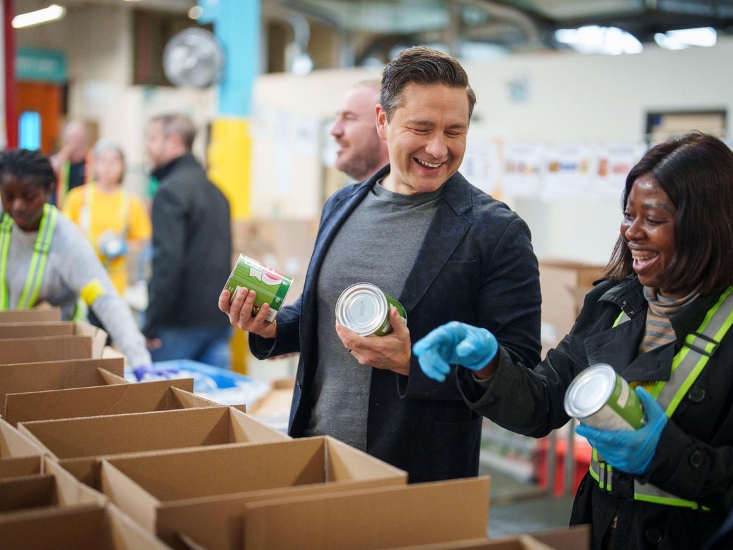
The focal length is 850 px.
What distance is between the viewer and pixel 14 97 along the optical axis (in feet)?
20.8

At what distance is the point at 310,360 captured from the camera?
2001 millimetres

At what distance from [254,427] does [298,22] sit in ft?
40.3

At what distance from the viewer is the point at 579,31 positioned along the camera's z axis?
916cm

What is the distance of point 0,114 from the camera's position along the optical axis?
245 inches

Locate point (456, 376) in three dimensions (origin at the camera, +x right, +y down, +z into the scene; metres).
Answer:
(0.17, 0.19, 1.61)

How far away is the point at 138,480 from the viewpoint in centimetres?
128

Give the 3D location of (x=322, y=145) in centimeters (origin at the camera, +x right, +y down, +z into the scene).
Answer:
(-52, -151, 989)

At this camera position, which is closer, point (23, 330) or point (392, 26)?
point (23, 330)

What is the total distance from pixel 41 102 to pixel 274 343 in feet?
49.0

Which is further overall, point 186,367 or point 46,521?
point 186,367

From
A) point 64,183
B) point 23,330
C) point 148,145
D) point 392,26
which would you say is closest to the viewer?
point 23,330

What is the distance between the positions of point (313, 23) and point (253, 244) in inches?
297

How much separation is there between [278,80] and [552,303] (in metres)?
7.77

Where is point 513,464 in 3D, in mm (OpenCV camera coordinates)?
(924, 1190, 5292)

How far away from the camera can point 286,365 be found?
6.50 meters

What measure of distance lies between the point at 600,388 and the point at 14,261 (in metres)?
2.15

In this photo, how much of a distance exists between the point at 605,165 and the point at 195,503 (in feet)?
13.7

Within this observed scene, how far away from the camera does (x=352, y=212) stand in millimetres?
2072

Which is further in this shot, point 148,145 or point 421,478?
point 148,145

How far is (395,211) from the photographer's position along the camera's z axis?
197 centimetres

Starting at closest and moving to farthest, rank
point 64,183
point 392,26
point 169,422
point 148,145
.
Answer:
point 169,422
point 148,145
point 64,183
point 392,26

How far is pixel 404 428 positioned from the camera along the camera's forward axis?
1.85m
